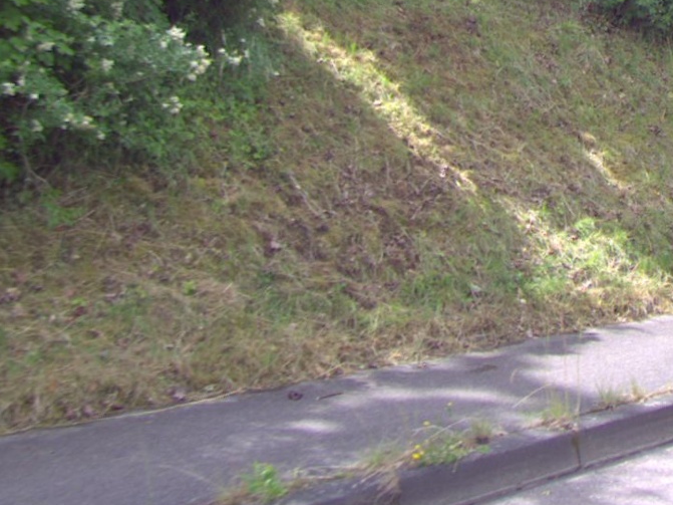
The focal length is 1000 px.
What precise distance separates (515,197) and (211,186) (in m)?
2.58

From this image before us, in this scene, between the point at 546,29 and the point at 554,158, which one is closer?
the point at 554,158

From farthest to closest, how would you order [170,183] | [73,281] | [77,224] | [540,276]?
[540,276] → [170,183] → [77,224] → [73,281]

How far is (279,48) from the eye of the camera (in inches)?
327

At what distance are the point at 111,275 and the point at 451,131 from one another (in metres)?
3.66

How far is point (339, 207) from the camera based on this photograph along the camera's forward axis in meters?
7.08

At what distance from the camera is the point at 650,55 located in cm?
1142

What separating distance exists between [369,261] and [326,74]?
2.19 m

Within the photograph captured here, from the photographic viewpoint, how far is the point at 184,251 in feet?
20.0

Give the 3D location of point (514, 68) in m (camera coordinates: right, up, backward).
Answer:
(1.79, 1.77, -9.79)

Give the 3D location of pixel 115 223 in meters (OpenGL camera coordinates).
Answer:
(-1.28, 0.18, -6.15)

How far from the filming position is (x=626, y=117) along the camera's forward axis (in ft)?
32.5

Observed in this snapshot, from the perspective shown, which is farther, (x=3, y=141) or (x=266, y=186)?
(x=266, y=186)

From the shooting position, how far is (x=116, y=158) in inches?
257

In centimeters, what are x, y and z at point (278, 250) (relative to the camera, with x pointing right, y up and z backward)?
(-35, 2, -648)

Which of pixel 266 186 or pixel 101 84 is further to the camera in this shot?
pixel 266 186

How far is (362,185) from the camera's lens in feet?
24.2

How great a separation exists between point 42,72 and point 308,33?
3.19 meters

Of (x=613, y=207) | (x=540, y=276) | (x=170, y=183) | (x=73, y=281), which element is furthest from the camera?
(x=613, y=207)

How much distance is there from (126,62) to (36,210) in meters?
1.06

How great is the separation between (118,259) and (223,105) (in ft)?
6.21

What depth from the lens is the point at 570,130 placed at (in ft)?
30.4

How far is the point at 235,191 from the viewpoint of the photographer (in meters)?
6.70
